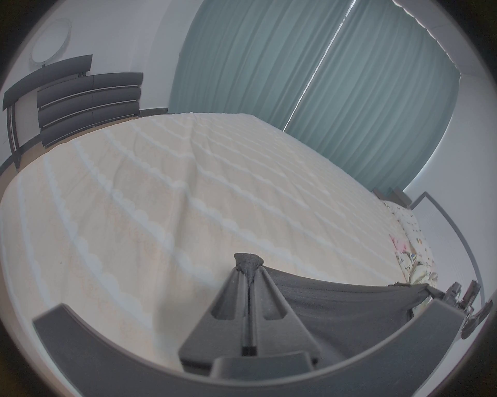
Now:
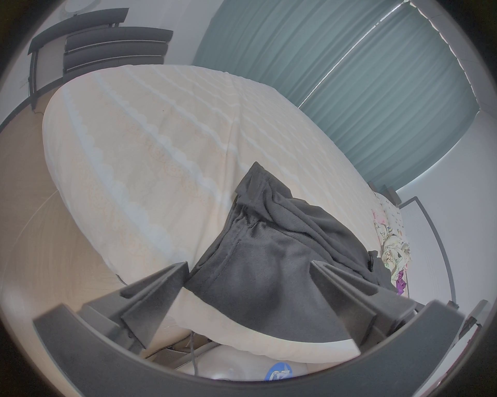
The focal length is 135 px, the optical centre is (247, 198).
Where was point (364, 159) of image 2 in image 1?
[365, 167]
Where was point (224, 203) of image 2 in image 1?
moved
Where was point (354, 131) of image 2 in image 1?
[348, 140]
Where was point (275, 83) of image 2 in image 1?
[255, 107]
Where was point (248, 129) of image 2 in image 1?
[199, 241]
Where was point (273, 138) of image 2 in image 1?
[250, 229]
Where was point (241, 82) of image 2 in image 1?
[209, 121]
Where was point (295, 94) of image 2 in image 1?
[279, 115]
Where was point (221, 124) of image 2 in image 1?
[143, 258]
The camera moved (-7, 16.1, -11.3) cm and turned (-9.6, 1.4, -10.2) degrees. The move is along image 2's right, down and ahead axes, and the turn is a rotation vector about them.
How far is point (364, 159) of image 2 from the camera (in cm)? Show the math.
In image 1: (365, 167)
Lens distortion: too large to triangulate
Estimated depth ≈ 130.6 cm
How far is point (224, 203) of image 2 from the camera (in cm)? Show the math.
In image 1: it moved, so can't triangulate
Estimated depth ≈ 14.8 cm
